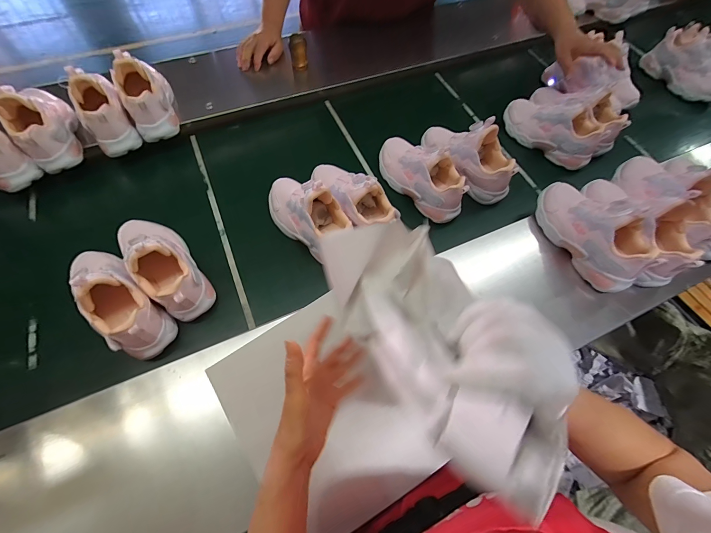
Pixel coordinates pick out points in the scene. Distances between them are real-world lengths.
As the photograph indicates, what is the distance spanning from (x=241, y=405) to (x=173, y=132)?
55.2cm

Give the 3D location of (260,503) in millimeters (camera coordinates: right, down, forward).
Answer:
(-85, 213, 282)

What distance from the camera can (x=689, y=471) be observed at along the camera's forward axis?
28.5 cm

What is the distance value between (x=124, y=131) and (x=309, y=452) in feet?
2.129

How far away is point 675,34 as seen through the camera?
774mm

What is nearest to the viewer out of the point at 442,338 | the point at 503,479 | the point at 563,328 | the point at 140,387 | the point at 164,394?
the point at 503,479

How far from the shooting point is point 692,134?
2.591 feet

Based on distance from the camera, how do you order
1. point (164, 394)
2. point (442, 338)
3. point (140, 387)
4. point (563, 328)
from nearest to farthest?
1. point (442, 338)
2. point (563, 328)
3. point (140, 387)
4. point (164, 394)

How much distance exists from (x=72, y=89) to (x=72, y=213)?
0.255 meters

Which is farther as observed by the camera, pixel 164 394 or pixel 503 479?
pixel 164 394

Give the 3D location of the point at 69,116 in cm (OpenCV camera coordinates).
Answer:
(-56.1, -29.5, 61.7)

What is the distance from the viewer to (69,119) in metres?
0.613

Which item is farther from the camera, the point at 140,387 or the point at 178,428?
the point at 178,428

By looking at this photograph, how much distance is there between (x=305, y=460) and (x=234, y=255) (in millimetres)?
383

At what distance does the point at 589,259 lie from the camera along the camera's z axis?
0.526 meters

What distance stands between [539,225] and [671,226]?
185 millimetres

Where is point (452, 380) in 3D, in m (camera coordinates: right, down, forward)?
(0.058, 0.068, 0.189)

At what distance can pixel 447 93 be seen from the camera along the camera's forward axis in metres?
0.796

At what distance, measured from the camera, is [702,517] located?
0.735 feet

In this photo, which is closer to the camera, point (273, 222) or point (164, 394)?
point (273, 222)

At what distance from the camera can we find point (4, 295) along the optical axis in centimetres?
71.2

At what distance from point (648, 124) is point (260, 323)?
1151 mm

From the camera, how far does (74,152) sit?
597mm
